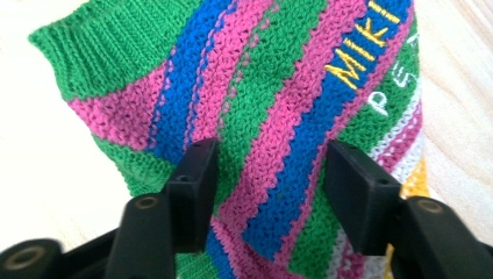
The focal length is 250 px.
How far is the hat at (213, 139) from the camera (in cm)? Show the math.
Actual size ≈ 12.5 cm
Endpoints: (93, 139), (423, 139)
Apparent size = 423 − 93 = 330 px
Depth = focal length × actual size / apparent size = 250 × 12.5 / 330 = 9.5 cm
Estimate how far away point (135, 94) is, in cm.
9.6
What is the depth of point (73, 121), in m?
0.12
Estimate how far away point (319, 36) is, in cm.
9.5
